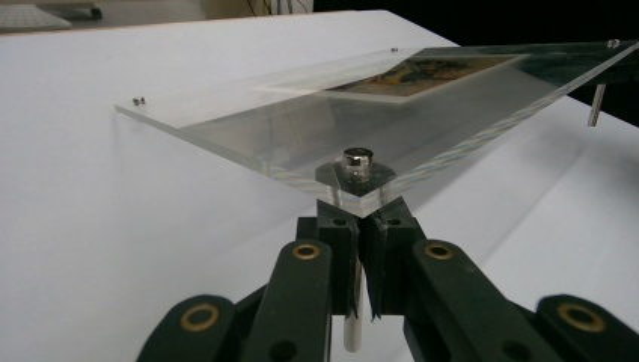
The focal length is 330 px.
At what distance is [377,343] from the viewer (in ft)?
0.499

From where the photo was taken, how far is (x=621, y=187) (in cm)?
28.4

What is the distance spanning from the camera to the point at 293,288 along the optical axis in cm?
6.1

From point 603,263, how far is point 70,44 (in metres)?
0.478

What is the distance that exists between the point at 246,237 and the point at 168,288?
0.047 meters

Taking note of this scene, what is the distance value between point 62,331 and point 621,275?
31.0 cm

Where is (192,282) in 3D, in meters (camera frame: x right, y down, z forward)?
(-0.063, 0.050, 0.161)

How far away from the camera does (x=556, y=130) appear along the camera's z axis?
0.347 metres

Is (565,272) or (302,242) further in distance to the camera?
(565,272)

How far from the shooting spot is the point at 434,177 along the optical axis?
0.828ft

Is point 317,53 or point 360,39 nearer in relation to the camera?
point 317,53

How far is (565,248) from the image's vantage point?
0.218 meters

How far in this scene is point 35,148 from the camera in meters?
0.208

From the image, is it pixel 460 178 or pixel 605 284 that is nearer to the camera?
pixel 605 284

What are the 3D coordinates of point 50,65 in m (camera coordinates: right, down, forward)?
(-0.233, -0.100, 0.281)

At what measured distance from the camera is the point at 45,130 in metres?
0.222

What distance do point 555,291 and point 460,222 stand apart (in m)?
0.064
